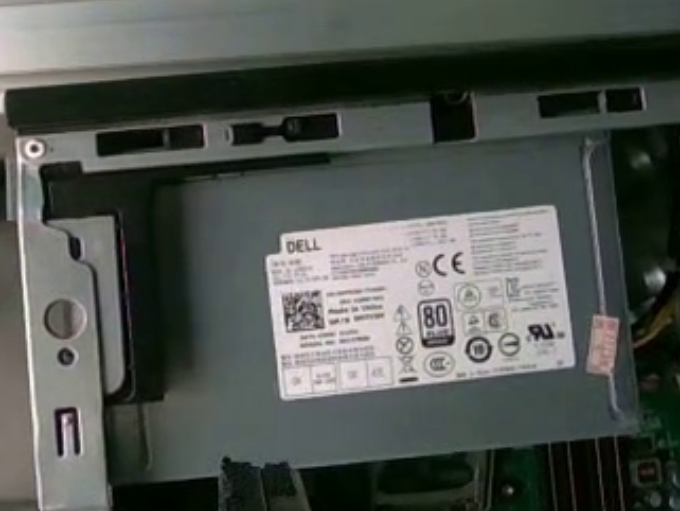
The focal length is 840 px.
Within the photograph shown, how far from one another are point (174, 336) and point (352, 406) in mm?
49

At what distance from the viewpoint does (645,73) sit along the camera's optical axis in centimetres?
22.3

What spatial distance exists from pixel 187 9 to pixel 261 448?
0.735ft

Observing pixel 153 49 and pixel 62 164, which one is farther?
pixel 153 49

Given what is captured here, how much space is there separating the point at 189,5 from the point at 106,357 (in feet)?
0.717

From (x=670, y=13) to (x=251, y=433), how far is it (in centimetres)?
30.1

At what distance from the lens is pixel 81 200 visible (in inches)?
7.81

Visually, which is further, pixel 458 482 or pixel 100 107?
pixel 458 482

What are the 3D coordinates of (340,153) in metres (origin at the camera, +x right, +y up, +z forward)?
(0.000, 0.026, 0.212)

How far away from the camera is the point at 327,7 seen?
0.378 meters

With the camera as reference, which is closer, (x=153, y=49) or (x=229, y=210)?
(x=229, y=210)

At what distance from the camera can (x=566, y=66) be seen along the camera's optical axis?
0.720 ft

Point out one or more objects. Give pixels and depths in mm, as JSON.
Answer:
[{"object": "box", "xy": [380, 316], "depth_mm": 223}]

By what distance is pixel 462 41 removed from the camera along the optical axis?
0.389 meters

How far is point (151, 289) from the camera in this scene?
204 mm

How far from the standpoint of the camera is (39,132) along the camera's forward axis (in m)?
0.197

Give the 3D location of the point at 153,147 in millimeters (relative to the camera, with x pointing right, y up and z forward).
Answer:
(-46, 27, 203)

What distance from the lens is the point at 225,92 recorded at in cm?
20.4
